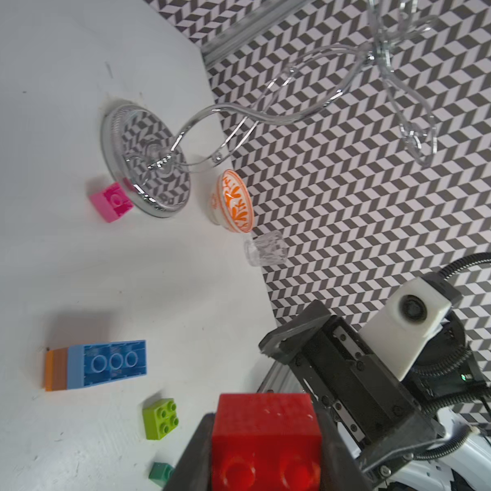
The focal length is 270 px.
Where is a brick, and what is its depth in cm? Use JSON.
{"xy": [264, 419], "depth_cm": 7.8}
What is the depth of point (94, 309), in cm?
29.6
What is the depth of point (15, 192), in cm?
25.1
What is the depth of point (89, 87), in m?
0.349
